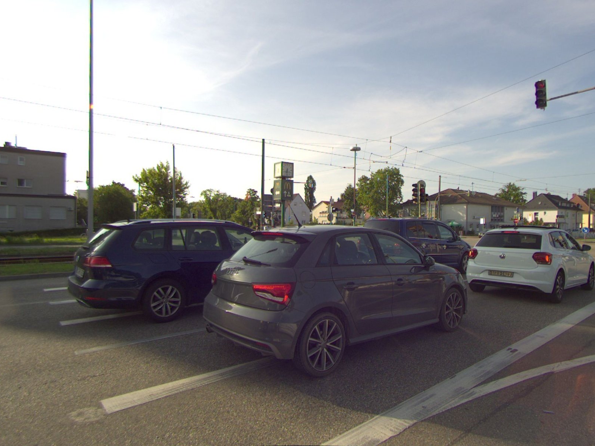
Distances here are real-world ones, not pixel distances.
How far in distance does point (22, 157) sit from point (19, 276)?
2199 inches

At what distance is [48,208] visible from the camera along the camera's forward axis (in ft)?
174

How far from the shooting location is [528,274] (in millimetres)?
6959

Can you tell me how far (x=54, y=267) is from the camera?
30.2 feet

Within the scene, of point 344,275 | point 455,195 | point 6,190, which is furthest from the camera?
point 455,195

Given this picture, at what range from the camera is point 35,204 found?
52.3 metres

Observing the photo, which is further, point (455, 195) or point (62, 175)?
point (455, 195)

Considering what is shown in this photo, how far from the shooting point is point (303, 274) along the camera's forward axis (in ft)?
11.4

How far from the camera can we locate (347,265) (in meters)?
3.81

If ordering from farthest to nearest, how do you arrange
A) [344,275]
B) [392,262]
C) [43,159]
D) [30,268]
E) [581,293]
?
[43,159]
[30,268]
[581,293]
[392,262]
[344,275]

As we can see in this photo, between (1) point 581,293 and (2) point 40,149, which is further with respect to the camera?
(2) point 40,149

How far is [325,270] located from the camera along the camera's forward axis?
364cm

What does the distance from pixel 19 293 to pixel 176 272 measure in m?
3.54

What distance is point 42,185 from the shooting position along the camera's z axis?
176ft

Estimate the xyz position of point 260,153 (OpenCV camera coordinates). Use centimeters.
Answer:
(-364, -671, 3672)

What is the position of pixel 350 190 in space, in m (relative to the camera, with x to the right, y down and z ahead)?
(11.00, -6.52, 75.10)

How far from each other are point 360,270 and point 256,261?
3.63 ft

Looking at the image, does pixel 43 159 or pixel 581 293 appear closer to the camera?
pixel 581 293

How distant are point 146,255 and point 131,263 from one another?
0.83 ft

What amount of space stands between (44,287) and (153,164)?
1943 inches

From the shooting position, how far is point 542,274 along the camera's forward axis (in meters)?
6.89

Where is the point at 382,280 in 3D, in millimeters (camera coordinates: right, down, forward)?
(952, 619, 4108)

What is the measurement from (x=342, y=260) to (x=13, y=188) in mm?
62676
